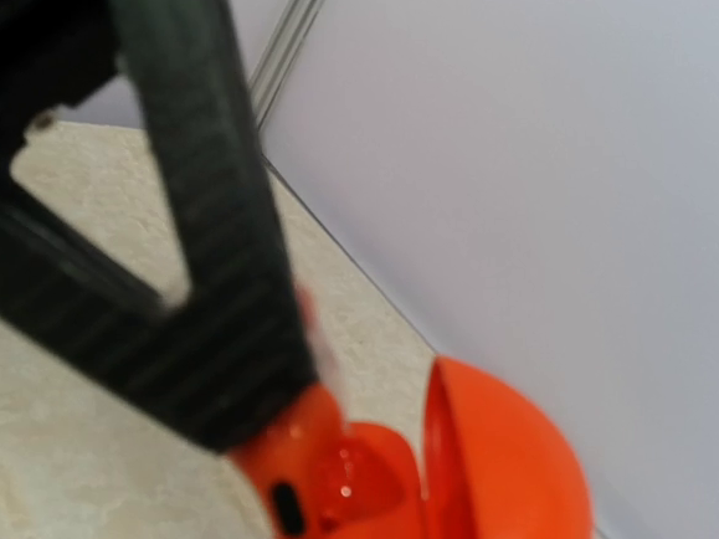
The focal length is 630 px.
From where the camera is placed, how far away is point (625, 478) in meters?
0.595

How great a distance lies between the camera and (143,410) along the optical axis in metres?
0.063

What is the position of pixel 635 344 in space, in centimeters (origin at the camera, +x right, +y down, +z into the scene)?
(26.9, 7.3, 58.9)

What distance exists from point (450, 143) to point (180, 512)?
0.505m

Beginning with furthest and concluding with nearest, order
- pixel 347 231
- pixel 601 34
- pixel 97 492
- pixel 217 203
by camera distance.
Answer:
pixel 347 231, pixel 601 34, pixel 97 492, pixel 217 203

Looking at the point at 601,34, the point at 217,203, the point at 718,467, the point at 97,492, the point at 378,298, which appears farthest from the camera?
the point at 378,298

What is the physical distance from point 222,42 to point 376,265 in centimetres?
73.5

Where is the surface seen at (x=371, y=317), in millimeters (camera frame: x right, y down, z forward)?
(13, 52, 685)

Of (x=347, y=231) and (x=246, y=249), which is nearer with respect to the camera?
(x=246, y=249)

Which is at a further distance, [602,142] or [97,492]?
[602,142]

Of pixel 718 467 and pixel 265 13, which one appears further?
pixel 265 13

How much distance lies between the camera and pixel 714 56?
52.9cm

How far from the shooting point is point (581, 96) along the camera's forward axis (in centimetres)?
61.6

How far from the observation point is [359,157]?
0.808m

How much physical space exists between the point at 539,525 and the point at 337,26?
84.2 cm

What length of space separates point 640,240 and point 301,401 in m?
0.588

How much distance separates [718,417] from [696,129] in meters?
0.268

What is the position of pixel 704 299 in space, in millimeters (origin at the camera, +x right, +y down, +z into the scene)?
(319, 28, 545)

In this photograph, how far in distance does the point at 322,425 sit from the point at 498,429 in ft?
0.071

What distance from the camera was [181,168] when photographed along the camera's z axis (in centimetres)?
6.1

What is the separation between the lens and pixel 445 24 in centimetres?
71.7

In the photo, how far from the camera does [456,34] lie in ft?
2.322

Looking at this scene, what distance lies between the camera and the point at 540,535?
6.2 cm
